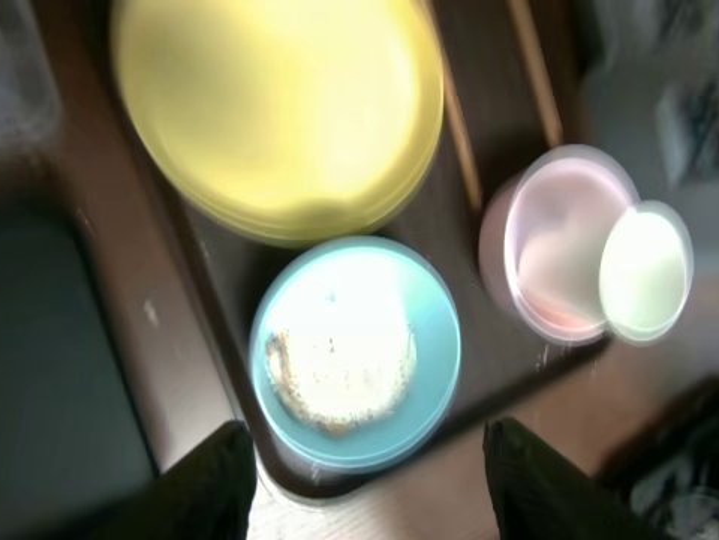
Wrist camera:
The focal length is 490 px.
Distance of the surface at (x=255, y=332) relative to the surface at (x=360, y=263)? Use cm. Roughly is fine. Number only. 7
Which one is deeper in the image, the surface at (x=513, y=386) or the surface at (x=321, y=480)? surface at (x=513, y=386)
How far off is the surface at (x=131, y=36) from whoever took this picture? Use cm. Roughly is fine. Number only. 24
